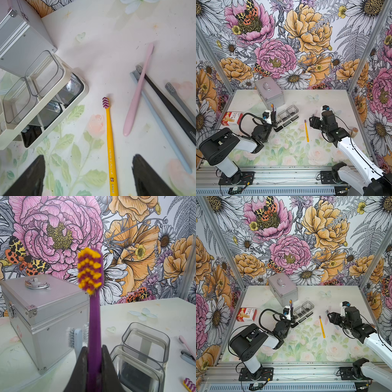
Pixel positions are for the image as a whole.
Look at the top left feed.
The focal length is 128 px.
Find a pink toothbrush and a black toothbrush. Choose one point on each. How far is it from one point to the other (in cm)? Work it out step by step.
Pink toothbrush: at (136, 96), depth ≈ 25.9 cm
Black toothbrush: at (181, 121), depth ≈ 21.3 cm
Difference in the image plane ≈ 6.9 cm
Depth difference = 25.9 - 21.3 = 4.6 cm
Distance = sqrt(difference in the image plane^2 + depth difference^2) = sqrt(6.9^2 + 4.6^2) = 8.3 cm
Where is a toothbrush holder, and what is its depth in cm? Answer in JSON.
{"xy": [3, 137], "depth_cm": 25.9}
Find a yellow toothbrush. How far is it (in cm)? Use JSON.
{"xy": [110, 135], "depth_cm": 26.1}
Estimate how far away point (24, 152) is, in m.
0.36
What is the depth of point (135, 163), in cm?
9.0
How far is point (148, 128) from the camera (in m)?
0.24
